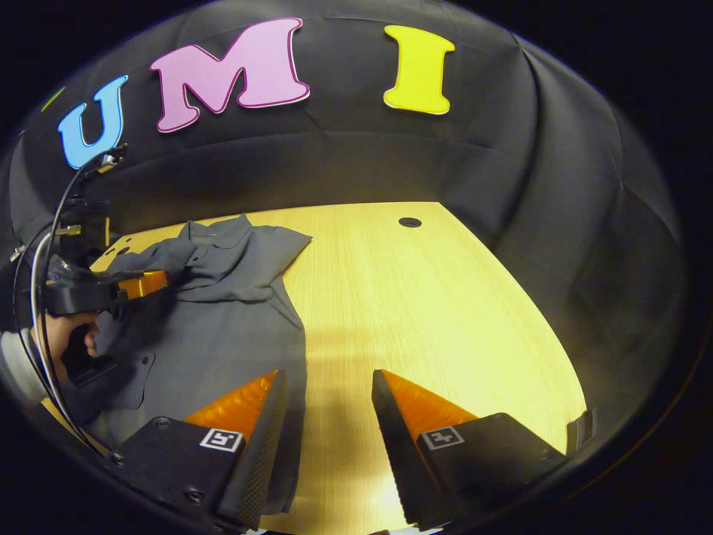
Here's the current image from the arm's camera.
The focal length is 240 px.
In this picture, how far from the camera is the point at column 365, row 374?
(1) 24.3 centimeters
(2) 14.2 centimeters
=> (1) 24.3 centimeters
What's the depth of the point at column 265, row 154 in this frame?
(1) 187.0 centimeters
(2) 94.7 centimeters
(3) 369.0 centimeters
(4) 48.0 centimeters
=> (4) 48.0 centimeters
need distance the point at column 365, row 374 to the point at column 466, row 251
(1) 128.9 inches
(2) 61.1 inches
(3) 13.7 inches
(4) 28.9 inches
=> (3) 13.7 inches
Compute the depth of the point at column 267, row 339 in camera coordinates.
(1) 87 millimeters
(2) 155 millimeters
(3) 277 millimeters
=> (3) 277 millimeters
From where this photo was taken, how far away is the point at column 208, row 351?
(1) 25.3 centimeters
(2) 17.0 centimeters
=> (1) 25.3 centimeters
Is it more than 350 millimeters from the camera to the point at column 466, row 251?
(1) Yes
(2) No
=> (1) Yes
